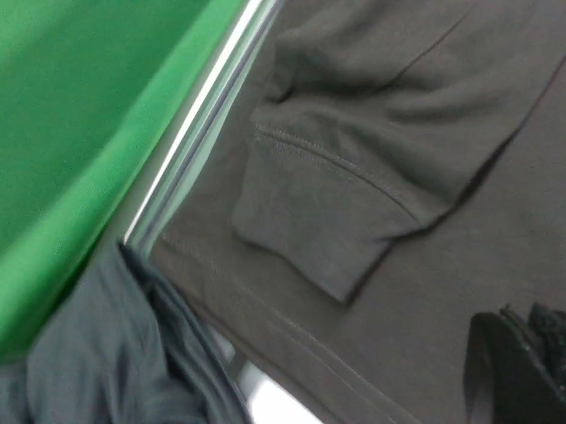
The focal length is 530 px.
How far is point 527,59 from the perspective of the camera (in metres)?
0.219

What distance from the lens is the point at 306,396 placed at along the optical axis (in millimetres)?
245

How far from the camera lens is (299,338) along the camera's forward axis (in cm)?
24.9

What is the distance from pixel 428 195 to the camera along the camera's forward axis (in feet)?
0.738

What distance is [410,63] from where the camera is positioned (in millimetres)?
240

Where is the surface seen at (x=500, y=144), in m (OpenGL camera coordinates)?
(0.090, 0.028, -0.217)

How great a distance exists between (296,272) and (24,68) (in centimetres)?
14.6

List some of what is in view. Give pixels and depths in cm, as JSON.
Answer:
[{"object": "ribbed cuff", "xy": [313, 229], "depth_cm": 25.1}]

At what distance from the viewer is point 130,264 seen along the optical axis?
276 millimetres

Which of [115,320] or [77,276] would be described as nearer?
[115,320]

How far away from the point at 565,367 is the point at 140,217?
24.5 cm

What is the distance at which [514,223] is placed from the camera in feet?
0.698

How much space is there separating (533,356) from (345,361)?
0.146 m

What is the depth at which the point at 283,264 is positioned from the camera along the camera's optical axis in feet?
0.845

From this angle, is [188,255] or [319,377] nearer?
[319,377]

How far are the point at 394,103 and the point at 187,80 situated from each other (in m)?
0.118

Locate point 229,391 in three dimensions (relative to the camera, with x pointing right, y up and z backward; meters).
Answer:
(-0.026, -0.086, -0.255)
